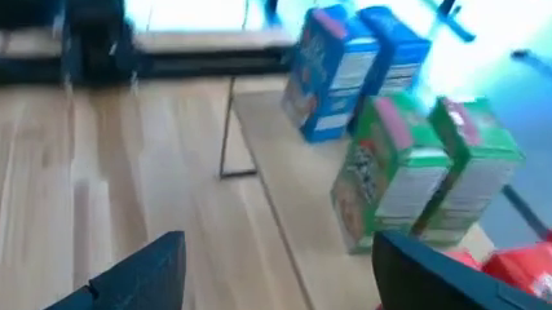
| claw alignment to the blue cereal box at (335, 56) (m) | right by 0.072 and up by 0.023 |
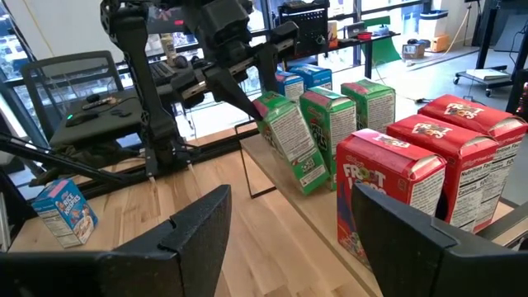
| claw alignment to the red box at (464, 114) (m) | right by 0.163 and up by 0.002 |
